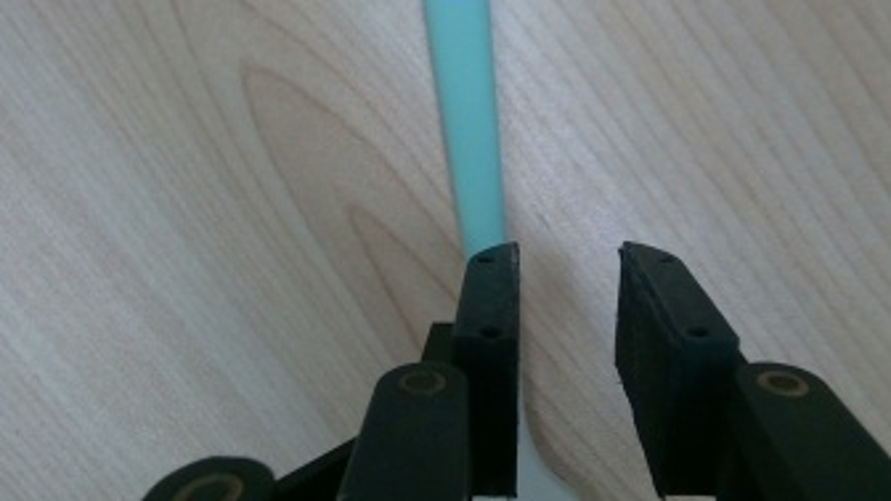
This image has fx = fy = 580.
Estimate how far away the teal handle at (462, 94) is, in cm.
13.7
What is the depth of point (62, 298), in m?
0.128
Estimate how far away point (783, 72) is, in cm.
14.0
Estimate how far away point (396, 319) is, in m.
0.135
